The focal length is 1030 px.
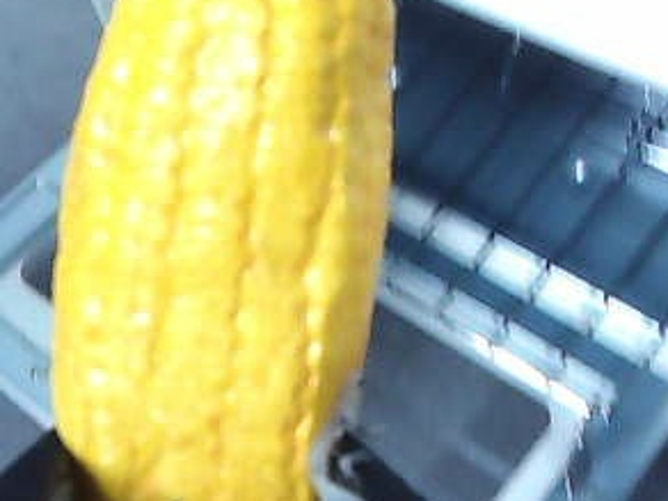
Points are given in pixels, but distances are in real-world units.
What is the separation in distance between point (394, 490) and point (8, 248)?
15.36 inches

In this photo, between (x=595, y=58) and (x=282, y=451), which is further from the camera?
(x=595, y=58)

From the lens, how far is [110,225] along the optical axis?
109mm

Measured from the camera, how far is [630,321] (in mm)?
403

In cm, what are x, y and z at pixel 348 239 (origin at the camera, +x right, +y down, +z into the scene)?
(0.2, -0.1, 11.3)

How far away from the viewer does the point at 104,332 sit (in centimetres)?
11.0

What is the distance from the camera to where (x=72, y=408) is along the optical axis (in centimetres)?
11.4

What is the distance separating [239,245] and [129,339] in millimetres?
16

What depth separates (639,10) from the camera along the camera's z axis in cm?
28.6

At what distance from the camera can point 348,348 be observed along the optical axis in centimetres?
11.6

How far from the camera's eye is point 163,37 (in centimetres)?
10.8

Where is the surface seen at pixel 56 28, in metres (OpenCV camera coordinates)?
(-0.164, -0.132, 0.598)

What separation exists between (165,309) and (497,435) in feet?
1.166

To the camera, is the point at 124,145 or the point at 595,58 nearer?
the point at 124,145

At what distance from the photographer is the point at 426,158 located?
50.6 cm

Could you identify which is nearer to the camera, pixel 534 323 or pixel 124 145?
pixel 124 145

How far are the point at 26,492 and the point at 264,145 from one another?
44 millimetres

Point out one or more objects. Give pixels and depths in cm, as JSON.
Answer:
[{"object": "corn", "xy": [220, 305], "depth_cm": 10.9}]
